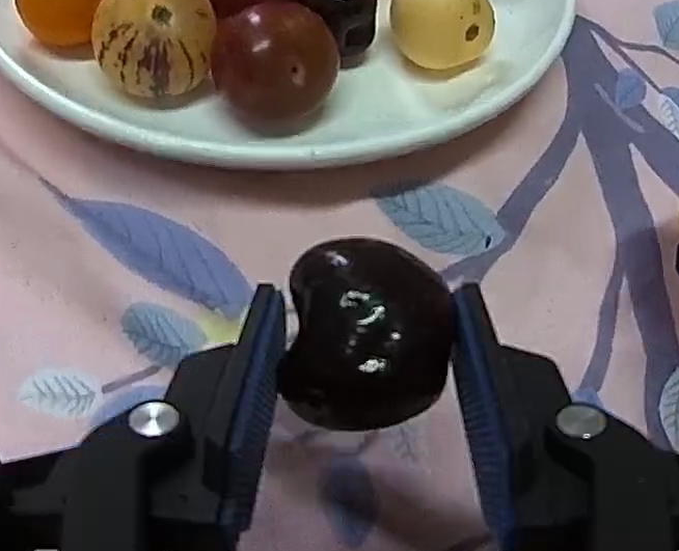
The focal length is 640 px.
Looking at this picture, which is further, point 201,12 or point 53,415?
point 201,12

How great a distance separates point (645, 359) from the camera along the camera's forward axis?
191mm

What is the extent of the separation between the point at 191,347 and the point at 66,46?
12.4cm

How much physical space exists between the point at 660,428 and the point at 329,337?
0.13 metres

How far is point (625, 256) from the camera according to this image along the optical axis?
0.21 meters

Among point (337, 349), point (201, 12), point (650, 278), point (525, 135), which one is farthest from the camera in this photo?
point (525, 135)

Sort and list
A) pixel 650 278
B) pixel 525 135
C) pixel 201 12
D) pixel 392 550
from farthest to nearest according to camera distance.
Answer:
pixel 525 135
pixel 650 278
pixel 201 12
pixel 392 550

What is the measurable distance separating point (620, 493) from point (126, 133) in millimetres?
148

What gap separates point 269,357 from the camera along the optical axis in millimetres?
105

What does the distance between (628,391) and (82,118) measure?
18.3 cm

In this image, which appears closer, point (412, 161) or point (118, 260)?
point (118, 260)

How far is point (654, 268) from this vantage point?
20.9 cm

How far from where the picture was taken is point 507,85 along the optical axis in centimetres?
19.4

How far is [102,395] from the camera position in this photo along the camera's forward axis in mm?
165

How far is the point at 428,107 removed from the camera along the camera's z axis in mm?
217

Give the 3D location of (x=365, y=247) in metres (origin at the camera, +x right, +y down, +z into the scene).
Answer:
(0.005, -0.005, 0.118)

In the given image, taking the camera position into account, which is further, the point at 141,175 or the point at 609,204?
the point at 609,204

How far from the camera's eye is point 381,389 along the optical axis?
4.22 inches

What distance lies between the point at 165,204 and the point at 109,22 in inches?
2.35

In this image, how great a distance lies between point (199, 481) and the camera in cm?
7.9

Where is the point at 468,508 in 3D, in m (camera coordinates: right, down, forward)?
(0.034, 0.065, 0.164)

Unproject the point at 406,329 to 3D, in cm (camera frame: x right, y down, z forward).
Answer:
(1.1, 0.9, 10.9)

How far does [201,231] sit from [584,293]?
0.12 metres
